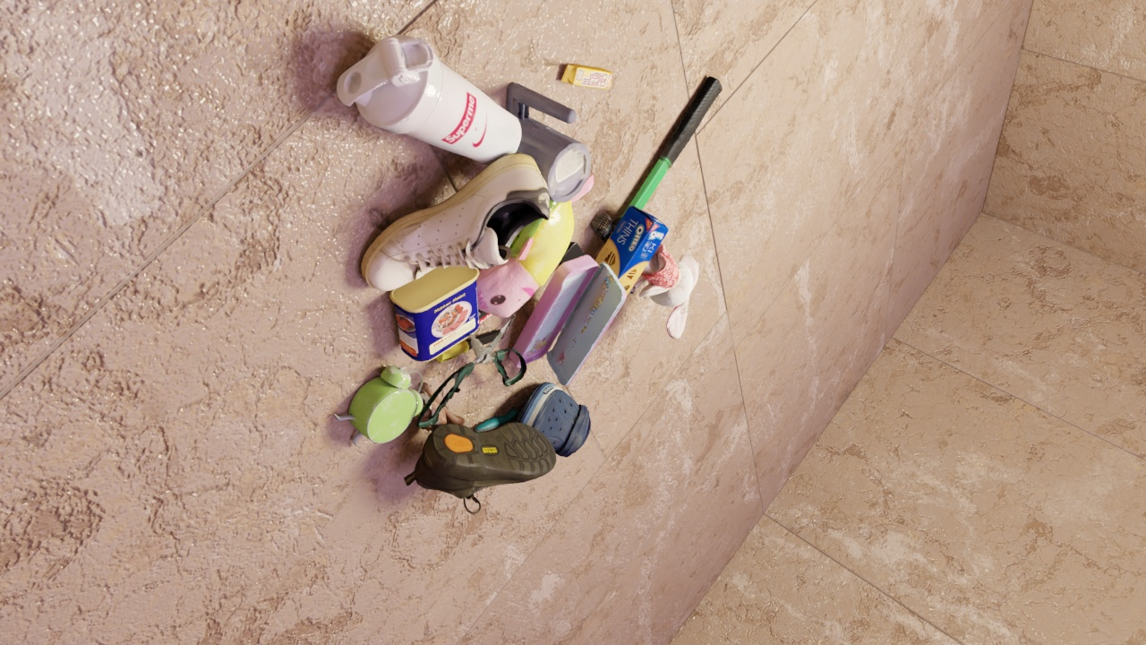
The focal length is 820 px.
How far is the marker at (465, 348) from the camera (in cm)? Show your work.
Opposite edges: (435, 359), (500, 331)
True size across the line of sight: about 10.0 cm
Size in the image = sqrt((500 - 435)^2 + (359 - 331)^2) = 71 px
Distance = focal length * true size / size in the image = 820 * 10.0 / 71 = 115.5 cm
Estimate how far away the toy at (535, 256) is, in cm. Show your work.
Opposite edges: (594, 183), (478, 303)
True size across the line of sight: about 22.5 cm
Size in the image = sqrt((594 - 478)^2 + (303 - 183)^2) = 167 px
Distance = focal length * true size / size in the image = 820 * 22.5 / 167 = 110.5 cm
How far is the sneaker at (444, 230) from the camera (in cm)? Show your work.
Opposite edges: (368, 284), (543, 177)
True size across the line of sight: about 23.8 cm
Size in the image = sqrt((543 - 368)^2 + (284 - 177)^2) = 205 px
Distance = focal length * true size / size in the image = 820 * 23.8 / 205 = 95.2 cm
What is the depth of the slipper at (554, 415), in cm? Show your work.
Opposite edges: (530, 393), (585, 441)
True size across the line of sight: about 12.4 cm
Size in the image = sqrt((585 - 530)^2 + (441 - 393)^2) = 73 px
Distance = focal length * true size / size in the image = 820 * 12.4 / 73 = 139.3 cm
